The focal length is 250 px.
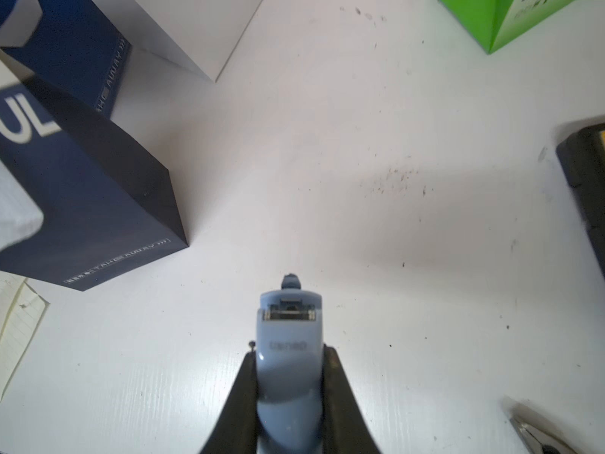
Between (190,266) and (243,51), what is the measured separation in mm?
254

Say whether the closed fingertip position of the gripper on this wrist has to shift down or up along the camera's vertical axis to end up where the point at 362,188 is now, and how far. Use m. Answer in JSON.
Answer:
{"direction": "up", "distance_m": 0.083}

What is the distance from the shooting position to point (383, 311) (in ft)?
0.748

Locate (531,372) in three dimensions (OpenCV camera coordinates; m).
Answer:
(0.167, 0.100, 0.202)

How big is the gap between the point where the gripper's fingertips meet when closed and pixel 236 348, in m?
0.172

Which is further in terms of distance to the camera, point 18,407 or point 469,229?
point 18,407

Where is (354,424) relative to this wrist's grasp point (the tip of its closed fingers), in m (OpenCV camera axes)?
(0.019, -0.003, -0.030)

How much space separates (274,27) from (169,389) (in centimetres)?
40.1

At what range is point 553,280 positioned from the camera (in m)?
0.209

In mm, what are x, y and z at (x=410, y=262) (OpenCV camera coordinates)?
(93, 29, 231)

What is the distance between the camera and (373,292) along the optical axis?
0.763 feet

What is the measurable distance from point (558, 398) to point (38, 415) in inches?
19.61

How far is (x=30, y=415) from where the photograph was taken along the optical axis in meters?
0.276

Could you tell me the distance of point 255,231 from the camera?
0.866 ft

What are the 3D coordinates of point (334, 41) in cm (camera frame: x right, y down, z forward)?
(3.5, -19.7, 28.9)

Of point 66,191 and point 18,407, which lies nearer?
point 66,191

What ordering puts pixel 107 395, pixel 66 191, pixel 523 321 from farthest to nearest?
pixel 107 395
pixel 523 321
pixel 66 191

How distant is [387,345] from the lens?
8.76 inches

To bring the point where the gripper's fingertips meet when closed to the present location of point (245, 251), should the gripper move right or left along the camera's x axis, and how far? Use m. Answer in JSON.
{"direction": "left", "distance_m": 0.053}

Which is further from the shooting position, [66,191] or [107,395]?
[107,395]

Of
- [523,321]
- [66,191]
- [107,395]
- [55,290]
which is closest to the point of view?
[66,191]

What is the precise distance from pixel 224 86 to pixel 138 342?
0.969 feet

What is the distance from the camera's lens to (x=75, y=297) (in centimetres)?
29.3

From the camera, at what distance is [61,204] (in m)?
0.176

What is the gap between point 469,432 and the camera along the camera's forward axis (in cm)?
20.1

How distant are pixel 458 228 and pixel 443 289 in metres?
0.051

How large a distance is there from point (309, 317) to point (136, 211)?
190 mm
